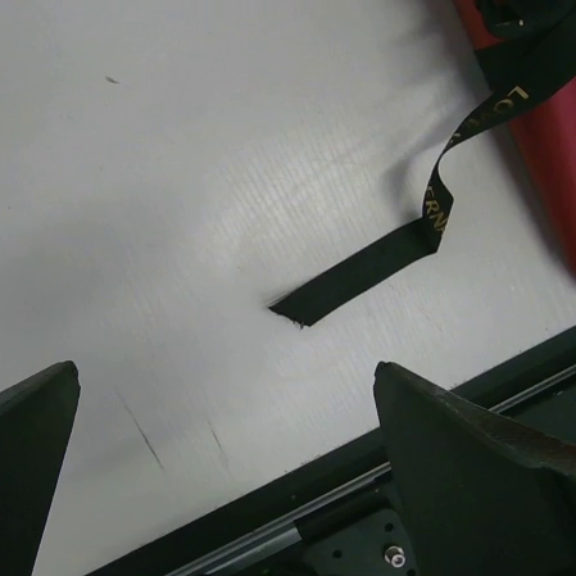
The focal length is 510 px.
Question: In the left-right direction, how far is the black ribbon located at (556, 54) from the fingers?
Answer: 16.8 cm to the right

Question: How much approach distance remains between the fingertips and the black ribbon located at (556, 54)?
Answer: 18.4 cm

